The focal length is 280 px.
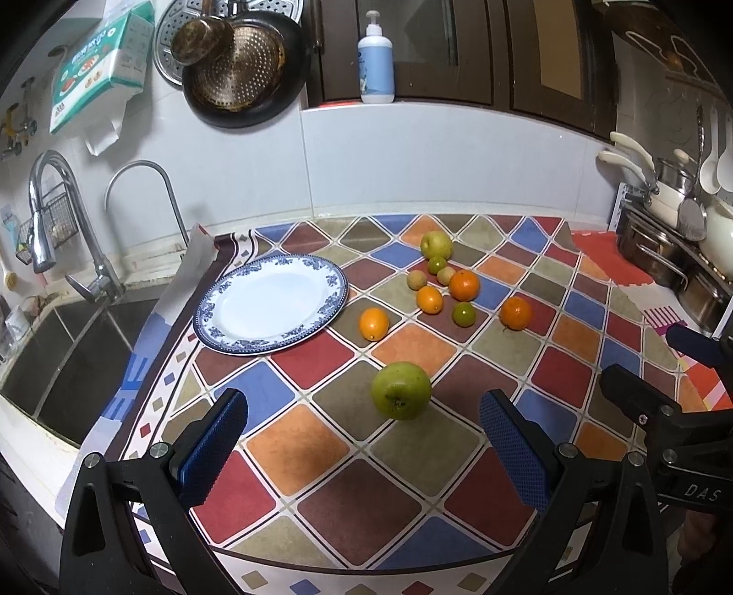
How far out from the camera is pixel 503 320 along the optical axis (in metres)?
0.301

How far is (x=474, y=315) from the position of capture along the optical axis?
0.307m

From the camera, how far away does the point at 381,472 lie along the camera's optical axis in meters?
0.194

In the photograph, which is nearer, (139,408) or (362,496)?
(362,496)

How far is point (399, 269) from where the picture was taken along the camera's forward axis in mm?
419

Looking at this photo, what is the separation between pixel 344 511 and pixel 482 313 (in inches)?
10.68

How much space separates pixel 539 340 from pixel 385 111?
418 mm

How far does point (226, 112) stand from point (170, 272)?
13.44 inches

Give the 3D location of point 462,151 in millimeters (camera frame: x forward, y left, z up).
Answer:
(427, -180, 290)

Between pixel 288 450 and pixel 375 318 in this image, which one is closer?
pixel 288 450

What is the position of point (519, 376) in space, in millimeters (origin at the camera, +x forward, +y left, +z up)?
(252, -161, -67)

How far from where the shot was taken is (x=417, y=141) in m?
0.418

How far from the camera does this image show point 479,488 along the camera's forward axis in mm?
173

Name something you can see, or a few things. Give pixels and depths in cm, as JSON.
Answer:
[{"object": "green apple", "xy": [401, 390], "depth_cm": 20.8}, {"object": "bare blue-rimmed plate", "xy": [270, 305], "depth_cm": 36.7}]

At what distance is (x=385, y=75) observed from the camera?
34.7cm

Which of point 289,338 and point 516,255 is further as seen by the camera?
point 516,255

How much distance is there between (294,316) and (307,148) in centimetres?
29.7

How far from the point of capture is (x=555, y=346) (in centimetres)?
27.7
